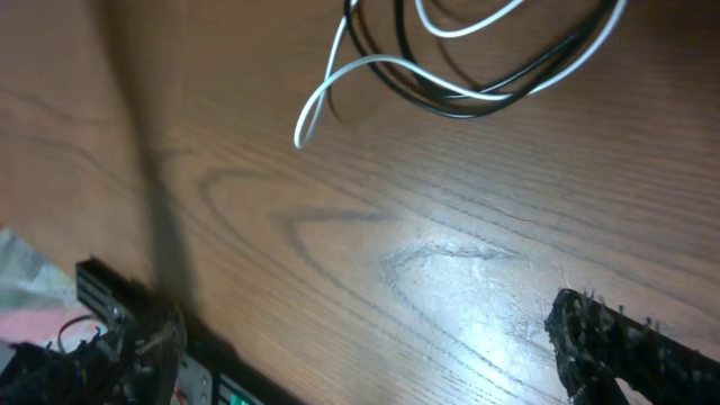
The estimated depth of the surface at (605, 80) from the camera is 182 millimetres.
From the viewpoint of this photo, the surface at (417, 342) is 262 millimetres away.
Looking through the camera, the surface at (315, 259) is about 299 millimetres away.
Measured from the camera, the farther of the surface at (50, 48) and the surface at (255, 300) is the surface at (50, 48).
